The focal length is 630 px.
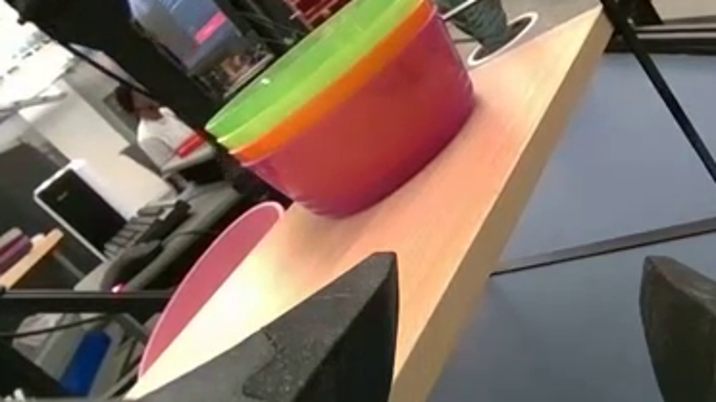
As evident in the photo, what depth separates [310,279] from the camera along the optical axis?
253 millimetres

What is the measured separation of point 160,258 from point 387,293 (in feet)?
3.27

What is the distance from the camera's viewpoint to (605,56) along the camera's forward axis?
63.9 centimetres

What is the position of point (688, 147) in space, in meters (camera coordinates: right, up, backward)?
(0.228, 0.037, -0.399)

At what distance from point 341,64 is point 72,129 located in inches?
186.35

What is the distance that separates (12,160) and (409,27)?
4.87 metres

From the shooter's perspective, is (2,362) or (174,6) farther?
(174,6)

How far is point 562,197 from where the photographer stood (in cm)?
47.2

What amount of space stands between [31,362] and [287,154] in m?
0.63

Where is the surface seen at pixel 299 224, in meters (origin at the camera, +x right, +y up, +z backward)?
(-0.028, -0.011, -0.327)

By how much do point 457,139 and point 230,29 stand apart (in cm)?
92.8

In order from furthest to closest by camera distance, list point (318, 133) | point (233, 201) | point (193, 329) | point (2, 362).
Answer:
point (233, 201)
point (2, 362)
point (193, 329)
point (318, 133)

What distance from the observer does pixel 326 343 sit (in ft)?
0.24

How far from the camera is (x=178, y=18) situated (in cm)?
115.6

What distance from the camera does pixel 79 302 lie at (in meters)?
0.74

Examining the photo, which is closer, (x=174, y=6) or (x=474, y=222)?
(x=474, y=222)

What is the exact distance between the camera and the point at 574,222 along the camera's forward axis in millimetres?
431

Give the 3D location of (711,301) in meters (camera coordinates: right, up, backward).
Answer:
(0.047, -0.014, -0.077)

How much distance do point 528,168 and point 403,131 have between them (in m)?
0.07

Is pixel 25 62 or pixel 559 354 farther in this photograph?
pixel 25 62

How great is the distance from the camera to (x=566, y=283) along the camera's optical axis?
38.3cm

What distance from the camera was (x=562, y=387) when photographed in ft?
1.03

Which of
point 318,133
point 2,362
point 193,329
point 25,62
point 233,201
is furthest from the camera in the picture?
point 25,62
